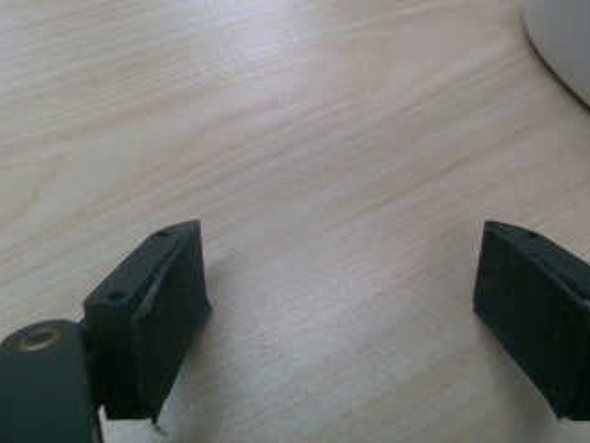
1. Checking: how far is the spot at (11,268) from my camera right now?
1. 38 centimetres 2. 8 centimetres 3. 13 centimetres 4. 22 centimetres
3
2. what is distance of the spot at (174,141) to the camera
1. 8 centimetres 2. 16 centimetres
2
3. Determine the additional camera distance of the spot at (478,85) over the spot at (509,213). Roughly is fine.
3 centimetres
4. distance from camera to the spot at (531,89)?
1. 5 centimetres 2. 9 centimetres 3. 3 centimetres 4. 17 centimetres
4
5. Estimate the real-world distance between the spot at (11,268) and the spot at (174,141).
1. 7 centimetres 2. 3 centimetres 3. 15 centimetres
1
6. Distance, the spot at (131,346) to the spot at (478,85)?
1. 17 centimetres 2. 2 centimetres 3. 8 centimetres 4. 4 centimetres
1
